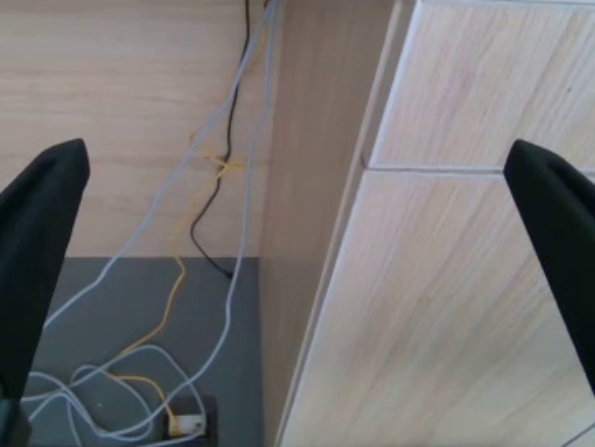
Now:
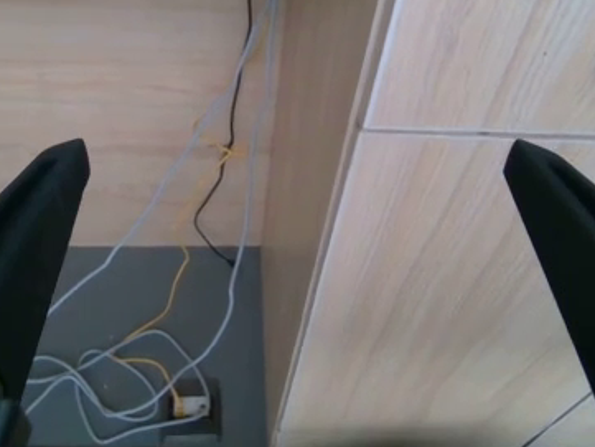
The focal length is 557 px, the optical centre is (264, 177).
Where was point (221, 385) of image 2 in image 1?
[218, 403]
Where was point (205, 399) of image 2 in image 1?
[201, 418]
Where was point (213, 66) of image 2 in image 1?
[209, 77]
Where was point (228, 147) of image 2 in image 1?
[225, 160]
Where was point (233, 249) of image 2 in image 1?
[230, 262]
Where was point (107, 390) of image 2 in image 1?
[101, 408]
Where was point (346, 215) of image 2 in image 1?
[350, 252]
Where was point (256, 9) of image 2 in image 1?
[254, 19]
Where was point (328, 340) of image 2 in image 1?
[329, 372]
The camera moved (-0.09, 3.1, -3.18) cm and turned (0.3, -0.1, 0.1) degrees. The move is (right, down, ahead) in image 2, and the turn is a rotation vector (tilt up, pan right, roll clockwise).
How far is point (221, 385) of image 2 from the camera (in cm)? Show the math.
Same point in image 1: (218, 403)
Lens distortion: small
Corrected for the turn = (218, 403) rotated by (-0.3, 0.1, -0.1) degrees = (219, 406)
Parallax in y = 406 − 385 = 21 px
Pixels from centre = 406 − 177 = 229 px
Depth = (focal length × move down − pixels from centre × move ahead) ÷ parallax = (557 × 3.1 − 229 × (-3.18)) ÷ 21 = (1726.7 − (-728.22)) ÷ 21 = 2454.92 ÷ 21 = 116.9 cm
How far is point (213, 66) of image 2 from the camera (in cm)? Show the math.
Same point in image 1: (209, 77)
Lens distortion: small
Corrected for the turn = (209, 77) rotated by (-0.3, 0.1, -0.1) degrees = (210, 80)
Parallax in y = 80 − 66 = 14 px
Pixels from centre = 80 − 177 = -97 px
Depth = (focal length × move down − pixels from centre × move ahead) ÷ parallax = (557 × 3.1 − (-97) × (-3.18)) ÷ 14 = (1726.7 − 308.46) ÷ 14 = 1418.24 ÷ 14 = 101.3 cm
